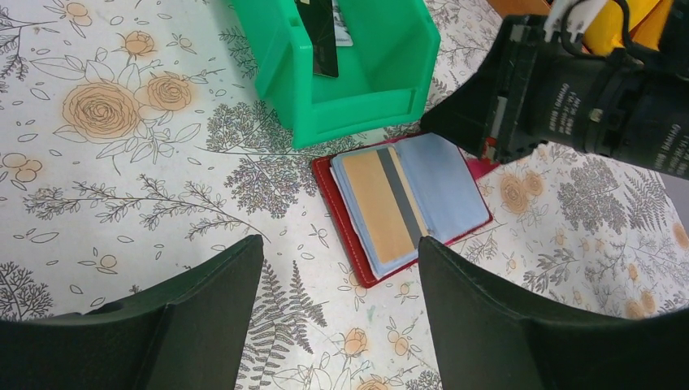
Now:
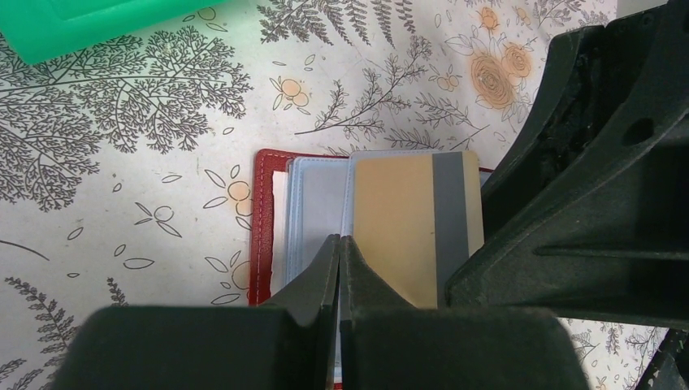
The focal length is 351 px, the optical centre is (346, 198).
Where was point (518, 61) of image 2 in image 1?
[534, 184]
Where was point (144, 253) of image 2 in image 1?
[310, 252]
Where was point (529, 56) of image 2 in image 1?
[542, 181]
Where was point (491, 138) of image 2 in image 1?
[507, 232]
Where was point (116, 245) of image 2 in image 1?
[299, 244]
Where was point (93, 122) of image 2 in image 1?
[298, 177]
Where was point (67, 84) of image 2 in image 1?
[290, 156]
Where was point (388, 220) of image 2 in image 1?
hidden
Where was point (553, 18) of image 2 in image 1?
[564, 158]
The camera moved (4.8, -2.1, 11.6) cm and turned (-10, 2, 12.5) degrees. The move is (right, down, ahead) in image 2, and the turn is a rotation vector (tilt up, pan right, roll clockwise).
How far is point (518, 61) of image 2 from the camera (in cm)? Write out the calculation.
In image 1: (534, 184)
Lens distortion: small
With the camera's turn undone = (534, 184) rotated by (10, -2, -12.5) degrees = (510, 83)
Shift in y = 83 - 61 = 22 px
Pixels from centre = 83 - 198 = -115 px
Depth = (focal length × move down - pixels from centre × move ahead) / shift = (351 × (-2.1) - (-115) × 11.6) / 22 = (-737.1 - (-1334)) / 22 = 596.9 / 22 = 27.1 cm
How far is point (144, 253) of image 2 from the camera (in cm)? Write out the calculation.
In image 1: (310, 252)
Lens distortion: small
With the camera's turn undone = (310, 252) rotated by (10, -2, -12.5) degrees = (304, 199)
Shift in x = 304 - 144 = 160 px
Pixels from centre = 304 - 346 = -42 px
Depth = (focal length × move right - pixels from centre × move ahead) / shift = (351 × 4.8 - (-42) × 11.6) / 160 = (1684.8 - (-487.2)) / 160 = 2172 / 160 = 13.6 cm
